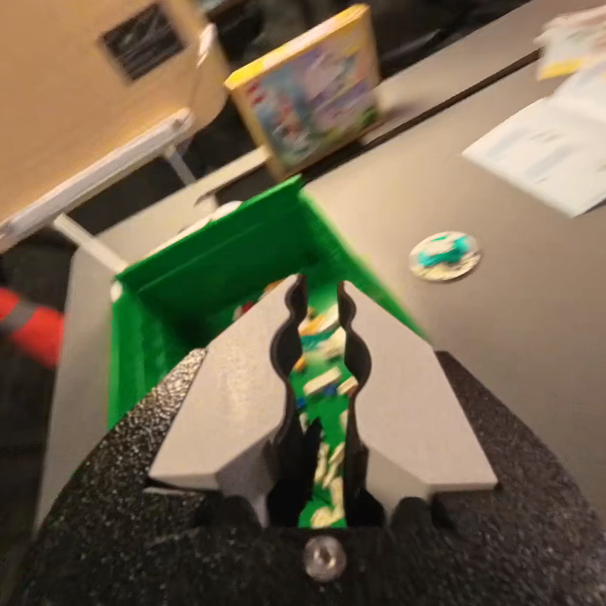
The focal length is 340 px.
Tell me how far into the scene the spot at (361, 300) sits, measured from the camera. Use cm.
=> Roughly 12 cm.
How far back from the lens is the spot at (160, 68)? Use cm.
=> Roughly 35 cm.
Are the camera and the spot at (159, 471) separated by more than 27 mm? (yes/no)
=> Yes.
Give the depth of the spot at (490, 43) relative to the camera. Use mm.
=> Roughly 582 mm.
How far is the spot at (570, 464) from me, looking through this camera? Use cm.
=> Roughly 22 cm.
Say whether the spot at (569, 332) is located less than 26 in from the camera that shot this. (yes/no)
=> Yes.
